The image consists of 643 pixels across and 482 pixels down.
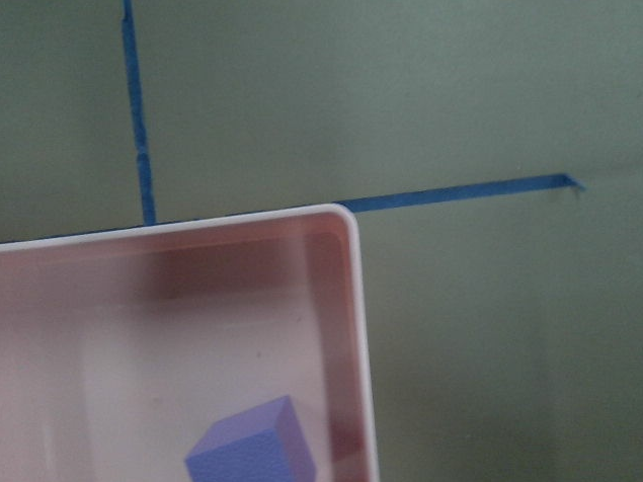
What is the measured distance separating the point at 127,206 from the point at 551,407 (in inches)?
14.26

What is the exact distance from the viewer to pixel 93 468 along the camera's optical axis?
0.358 m

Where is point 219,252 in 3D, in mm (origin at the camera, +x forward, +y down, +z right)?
(357, 9, -78)

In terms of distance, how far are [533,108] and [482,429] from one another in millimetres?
248

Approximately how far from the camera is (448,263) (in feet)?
1.172

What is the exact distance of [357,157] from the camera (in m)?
0.363

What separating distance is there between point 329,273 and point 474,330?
0.388ft

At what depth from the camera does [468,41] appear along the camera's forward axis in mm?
361

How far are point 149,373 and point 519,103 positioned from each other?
0.352 meters

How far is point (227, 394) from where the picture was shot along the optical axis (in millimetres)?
357

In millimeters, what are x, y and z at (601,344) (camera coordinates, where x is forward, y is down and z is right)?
(353, 79, 212)

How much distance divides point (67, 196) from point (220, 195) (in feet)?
0.402

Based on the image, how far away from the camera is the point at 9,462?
14.00 inches

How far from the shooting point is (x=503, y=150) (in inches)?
14.09

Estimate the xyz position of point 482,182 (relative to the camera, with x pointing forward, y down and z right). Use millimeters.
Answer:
(358, -45, 123)

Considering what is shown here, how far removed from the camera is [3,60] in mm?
376

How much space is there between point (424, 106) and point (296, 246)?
0.147 metres

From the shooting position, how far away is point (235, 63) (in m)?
0.369
